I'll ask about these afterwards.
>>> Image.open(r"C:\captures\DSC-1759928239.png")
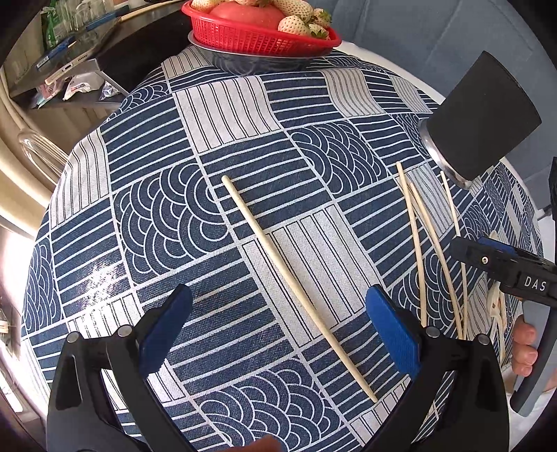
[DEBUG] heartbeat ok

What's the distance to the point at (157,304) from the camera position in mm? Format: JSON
{"result_mm": 108}
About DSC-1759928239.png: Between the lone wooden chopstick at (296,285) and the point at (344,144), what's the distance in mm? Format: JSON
{"result_mm": 130}
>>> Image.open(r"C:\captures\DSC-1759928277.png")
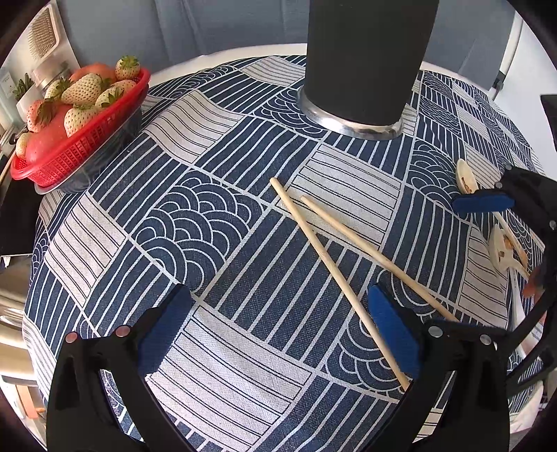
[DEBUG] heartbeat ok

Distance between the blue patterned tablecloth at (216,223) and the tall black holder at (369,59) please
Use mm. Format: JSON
{"result_mm": 161}
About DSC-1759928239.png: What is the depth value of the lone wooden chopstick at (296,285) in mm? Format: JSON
{"result_mm": 125}
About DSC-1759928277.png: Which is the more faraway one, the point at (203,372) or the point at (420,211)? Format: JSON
{"result": "point at (420,211)"}
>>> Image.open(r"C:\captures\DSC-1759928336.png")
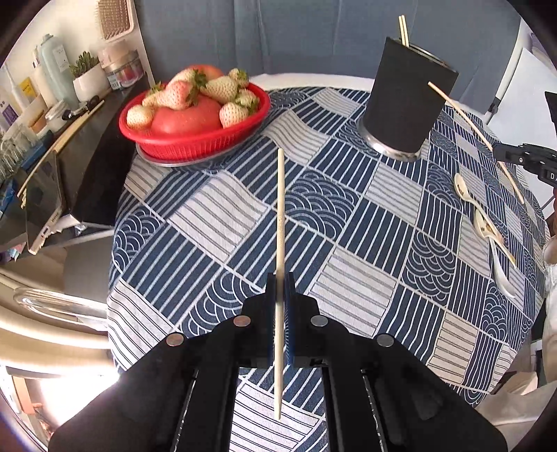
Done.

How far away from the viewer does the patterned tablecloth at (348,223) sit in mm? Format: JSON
{"result_mm": 215}
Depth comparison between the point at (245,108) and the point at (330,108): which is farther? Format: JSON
{"result": "point at (330,108)"}
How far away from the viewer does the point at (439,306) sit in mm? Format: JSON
{"result_mm": 170}
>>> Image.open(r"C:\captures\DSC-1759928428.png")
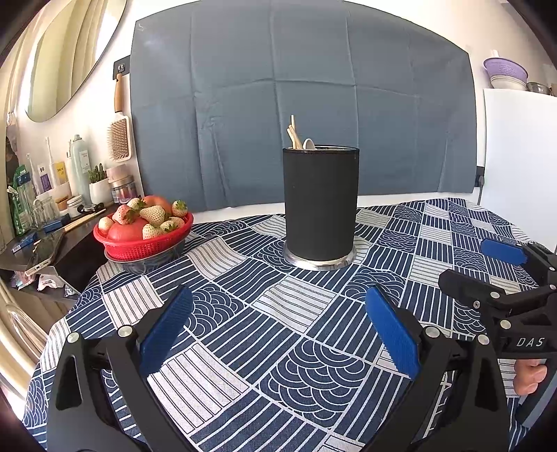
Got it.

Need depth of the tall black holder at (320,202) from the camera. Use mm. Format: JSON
{"result_mm": 262}
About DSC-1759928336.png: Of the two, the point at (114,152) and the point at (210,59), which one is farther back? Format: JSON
{"result": "point at (210,59)"}
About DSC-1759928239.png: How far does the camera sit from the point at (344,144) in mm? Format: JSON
{"result_mm": 176}
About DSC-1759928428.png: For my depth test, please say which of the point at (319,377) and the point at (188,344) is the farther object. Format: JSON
{"result": "point at (188,344)"}
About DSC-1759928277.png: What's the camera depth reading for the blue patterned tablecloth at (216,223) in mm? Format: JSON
{"result_mm": 134}
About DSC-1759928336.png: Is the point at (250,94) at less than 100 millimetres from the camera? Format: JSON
{"result": false}
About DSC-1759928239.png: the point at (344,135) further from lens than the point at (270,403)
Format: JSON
{"result": true}
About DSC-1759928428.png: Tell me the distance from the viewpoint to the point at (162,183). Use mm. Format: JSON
{"result_mm": 498}
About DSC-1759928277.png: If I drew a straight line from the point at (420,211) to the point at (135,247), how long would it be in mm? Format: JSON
{"result_mm": 210}
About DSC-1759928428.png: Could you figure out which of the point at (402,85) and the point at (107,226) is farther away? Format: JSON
{"result": "point at (402,85)"}
